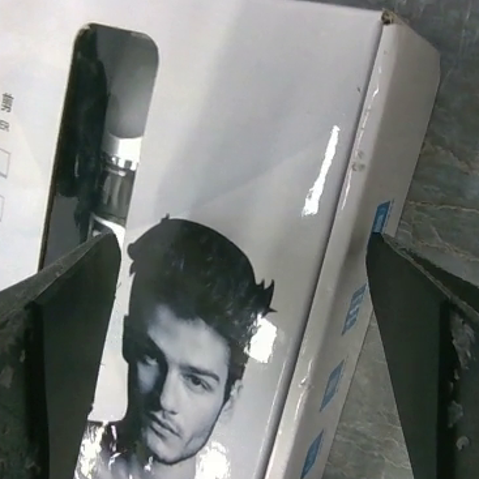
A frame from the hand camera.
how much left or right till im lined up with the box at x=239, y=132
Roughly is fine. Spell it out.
One millimetre left.
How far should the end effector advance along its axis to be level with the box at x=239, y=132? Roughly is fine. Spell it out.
Thirty millimetres.
